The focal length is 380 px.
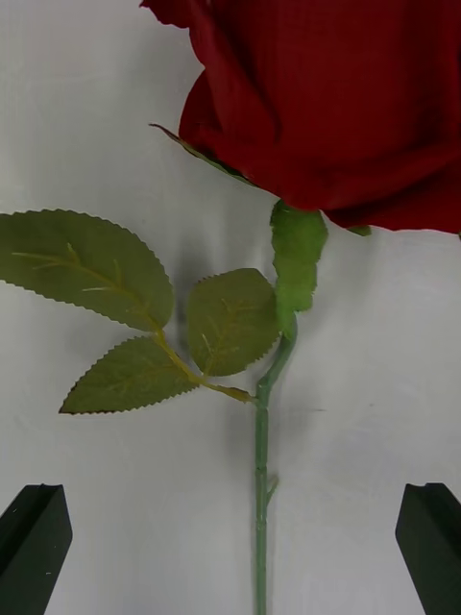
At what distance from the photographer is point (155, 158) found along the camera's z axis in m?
0.131

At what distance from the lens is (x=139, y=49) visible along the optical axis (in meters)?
0.120

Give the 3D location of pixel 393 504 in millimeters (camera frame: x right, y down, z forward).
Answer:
(76, 89, 170)

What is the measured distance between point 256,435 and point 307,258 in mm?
96

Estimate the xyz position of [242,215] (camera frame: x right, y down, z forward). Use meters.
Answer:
(0.006, -0.033, 0.134)

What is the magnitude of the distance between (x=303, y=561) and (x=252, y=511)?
0.041 metres

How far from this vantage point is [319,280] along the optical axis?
13.9cm

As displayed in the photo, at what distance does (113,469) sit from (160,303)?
9.9 cm

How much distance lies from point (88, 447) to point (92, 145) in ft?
0.443

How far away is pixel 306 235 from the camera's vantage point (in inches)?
3.99

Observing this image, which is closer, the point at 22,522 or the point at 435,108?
the point at 22,522

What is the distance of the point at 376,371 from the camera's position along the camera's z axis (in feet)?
0.487

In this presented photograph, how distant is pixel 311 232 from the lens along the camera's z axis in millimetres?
102

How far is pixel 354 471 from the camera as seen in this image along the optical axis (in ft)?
0.546

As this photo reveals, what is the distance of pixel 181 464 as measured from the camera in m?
0.178

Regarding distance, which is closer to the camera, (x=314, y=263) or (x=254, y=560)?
(x=314, y=263)

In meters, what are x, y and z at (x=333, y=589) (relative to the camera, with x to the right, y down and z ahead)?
(0.056, 0.146, 0.194)

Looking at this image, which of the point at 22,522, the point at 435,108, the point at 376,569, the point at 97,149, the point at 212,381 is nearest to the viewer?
the point at 22,522

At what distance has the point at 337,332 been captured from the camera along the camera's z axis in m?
0.145

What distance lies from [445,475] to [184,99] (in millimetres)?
182

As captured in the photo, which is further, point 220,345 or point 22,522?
point 220,345

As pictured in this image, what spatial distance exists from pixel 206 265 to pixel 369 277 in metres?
0.059

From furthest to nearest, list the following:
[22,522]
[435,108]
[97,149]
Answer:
1. [97,149]
2. [435,108]
3. [22,522]
